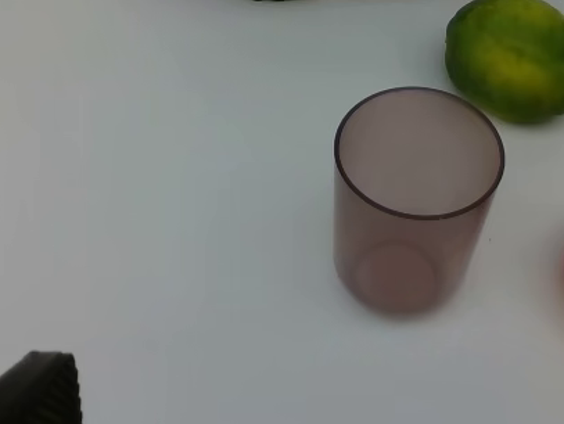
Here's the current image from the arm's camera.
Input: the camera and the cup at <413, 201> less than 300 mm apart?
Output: No
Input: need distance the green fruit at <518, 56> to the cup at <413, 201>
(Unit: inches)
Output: Approximately 4.7 in
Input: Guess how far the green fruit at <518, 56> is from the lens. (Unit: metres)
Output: Approximately 0.425 m
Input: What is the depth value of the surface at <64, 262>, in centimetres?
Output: Approximately 40.7 cm
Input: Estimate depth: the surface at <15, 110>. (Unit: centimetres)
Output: Approximately 46.2 cm
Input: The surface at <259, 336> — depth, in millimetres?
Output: Approximately 385 mm
